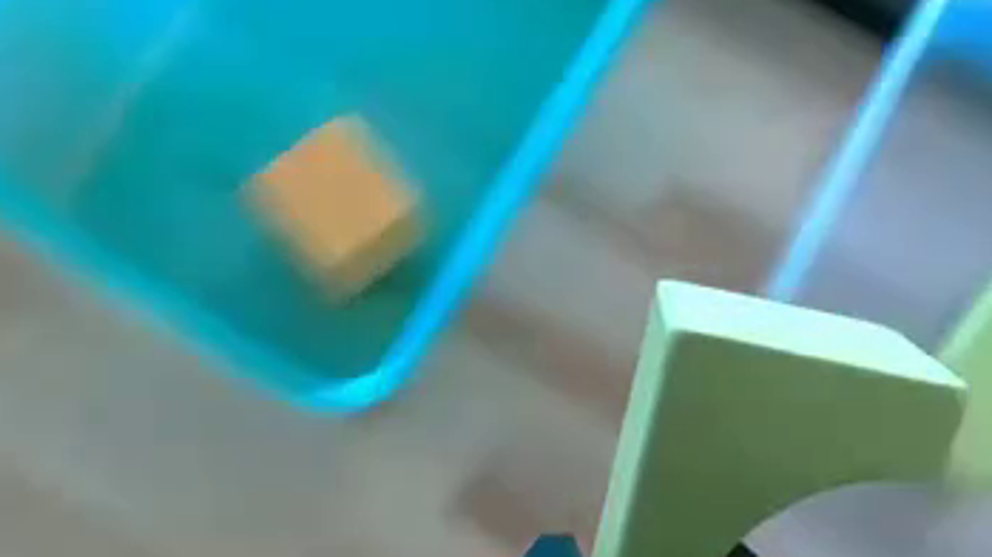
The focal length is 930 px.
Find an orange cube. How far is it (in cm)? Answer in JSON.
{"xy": [325, 200], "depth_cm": 22.5}
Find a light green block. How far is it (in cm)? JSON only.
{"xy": [746, 481], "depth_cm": 8.2}
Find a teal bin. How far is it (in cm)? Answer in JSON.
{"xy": [464, 242], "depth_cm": 25.9}
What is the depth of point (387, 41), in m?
0.27
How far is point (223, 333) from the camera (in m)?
0.25
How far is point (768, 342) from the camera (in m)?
0.08
